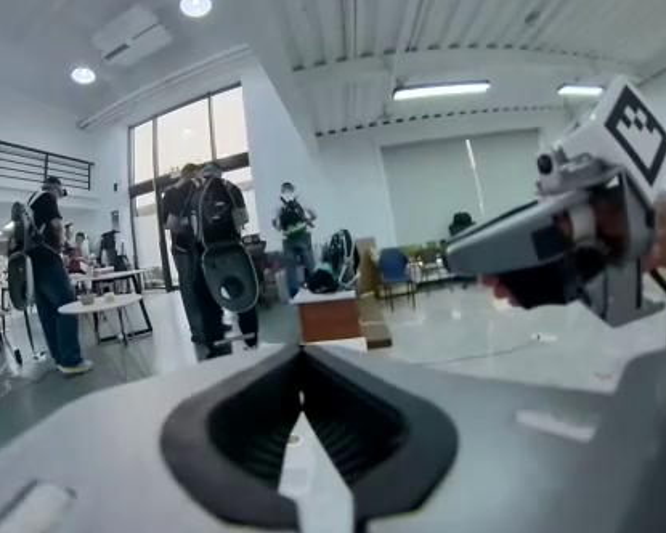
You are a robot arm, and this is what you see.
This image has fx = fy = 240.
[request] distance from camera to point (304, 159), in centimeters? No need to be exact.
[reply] About 397 cm
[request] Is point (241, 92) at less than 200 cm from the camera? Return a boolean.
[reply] False
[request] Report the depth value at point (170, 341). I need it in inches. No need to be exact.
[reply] About 83 in
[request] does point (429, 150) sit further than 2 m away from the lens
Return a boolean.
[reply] True
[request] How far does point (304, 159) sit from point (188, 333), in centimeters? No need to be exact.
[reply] About 327 cm
